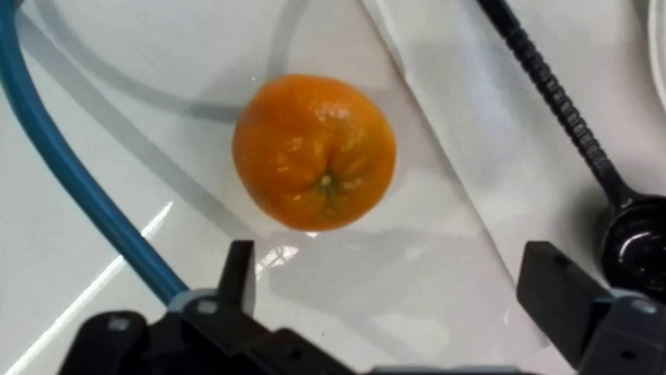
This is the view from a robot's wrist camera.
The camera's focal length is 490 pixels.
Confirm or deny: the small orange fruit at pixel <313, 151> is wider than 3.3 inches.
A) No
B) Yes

A) No

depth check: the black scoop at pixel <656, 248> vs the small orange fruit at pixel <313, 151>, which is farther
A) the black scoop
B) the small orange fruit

A) the black scoop

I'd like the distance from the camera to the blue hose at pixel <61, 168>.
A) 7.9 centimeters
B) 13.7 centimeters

B) 13.7 centimeters

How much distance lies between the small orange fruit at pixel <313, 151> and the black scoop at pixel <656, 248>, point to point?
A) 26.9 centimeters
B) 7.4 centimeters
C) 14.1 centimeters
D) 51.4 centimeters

C) 14.1 centimeters

